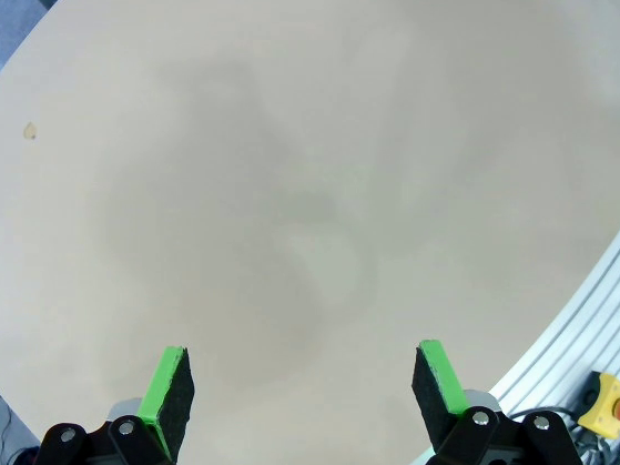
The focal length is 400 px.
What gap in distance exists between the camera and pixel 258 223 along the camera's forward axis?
1.066ft

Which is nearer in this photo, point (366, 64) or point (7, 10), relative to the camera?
point (366, 64)

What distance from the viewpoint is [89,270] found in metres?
0.327

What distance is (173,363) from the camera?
0.126 m

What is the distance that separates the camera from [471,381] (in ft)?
1.066

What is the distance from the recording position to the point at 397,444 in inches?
12.85

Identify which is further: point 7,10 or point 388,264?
point 7,10

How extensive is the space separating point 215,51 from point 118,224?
0.174 metres

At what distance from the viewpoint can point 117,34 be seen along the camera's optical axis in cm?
32.3

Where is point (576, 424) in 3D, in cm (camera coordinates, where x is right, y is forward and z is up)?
(38.9, 44.8, -27.6)

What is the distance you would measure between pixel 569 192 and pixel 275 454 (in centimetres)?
36.4

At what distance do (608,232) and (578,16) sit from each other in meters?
0.231

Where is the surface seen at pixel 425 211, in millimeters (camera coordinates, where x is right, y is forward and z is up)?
(95, 323, 18)

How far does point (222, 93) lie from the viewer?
32.3 centimetres

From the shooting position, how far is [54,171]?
0.326 meters

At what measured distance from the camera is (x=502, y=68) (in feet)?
1.049

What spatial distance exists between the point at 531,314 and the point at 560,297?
0.116ft

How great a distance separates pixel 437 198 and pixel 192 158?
20.7 cm

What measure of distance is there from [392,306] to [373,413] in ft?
0.321

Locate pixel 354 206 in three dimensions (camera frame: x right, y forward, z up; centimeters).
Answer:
(3.6, 32.4, 2.1)
